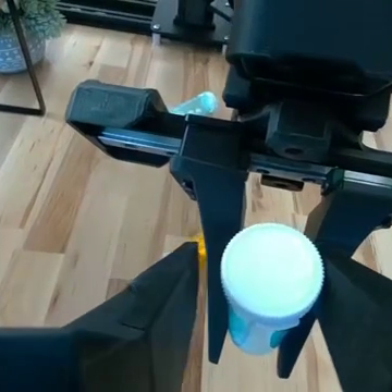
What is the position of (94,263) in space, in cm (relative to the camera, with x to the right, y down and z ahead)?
(-9.3, 6.2, 33.3)

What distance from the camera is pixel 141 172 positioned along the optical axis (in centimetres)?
40.0

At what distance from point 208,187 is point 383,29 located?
0.263 ft

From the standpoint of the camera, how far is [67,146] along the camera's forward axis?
0.413 m

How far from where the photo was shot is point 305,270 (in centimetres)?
9.3

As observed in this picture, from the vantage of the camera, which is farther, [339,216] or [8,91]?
[8,91]

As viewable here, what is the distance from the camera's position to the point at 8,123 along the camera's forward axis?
0.425 m

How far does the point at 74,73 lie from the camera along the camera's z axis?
19.29 inches

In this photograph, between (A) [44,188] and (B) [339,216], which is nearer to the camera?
(B) [339,216]

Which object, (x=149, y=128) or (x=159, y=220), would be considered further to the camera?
(x=159, y=220)

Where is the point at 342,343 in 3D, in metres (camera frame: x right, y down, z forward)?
(0.035, 0.035, 0.080)

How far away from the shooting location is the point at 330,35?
91mm

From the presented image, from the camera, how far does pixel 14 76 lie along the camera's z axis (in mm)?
474

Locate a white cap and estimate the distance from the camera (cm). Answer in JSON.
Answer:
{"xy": [271, 273], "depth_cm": 9.4}

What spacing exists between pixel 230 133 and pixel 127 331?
100 millimetres

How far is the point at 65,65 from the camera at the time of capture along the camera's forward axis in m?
0.498

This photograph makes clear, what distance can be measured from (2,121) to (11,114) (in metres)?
0.013

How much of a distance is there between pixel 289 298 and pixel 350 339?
0.058ft
